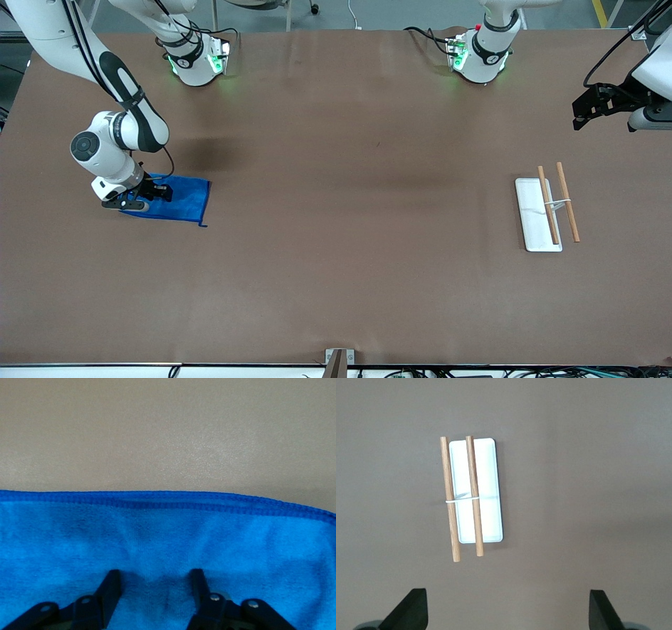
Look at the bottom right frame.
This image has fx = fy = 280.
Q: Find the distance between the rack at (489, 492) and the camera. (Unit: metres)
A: Roughly 0.643 m.
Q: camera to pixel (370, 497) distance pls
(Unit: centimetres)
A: Roughly 70.0 cm.
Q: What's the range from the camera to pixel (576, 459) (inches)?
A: Roughly 24.0 in.
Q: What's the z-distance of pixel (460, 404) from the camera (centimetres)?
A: Roughly 63.6 cm.
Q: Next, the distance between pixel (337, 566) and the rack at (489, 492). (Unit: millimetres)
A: Roughly 446 mm.
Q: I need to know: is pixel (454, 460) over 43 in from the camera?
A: No.
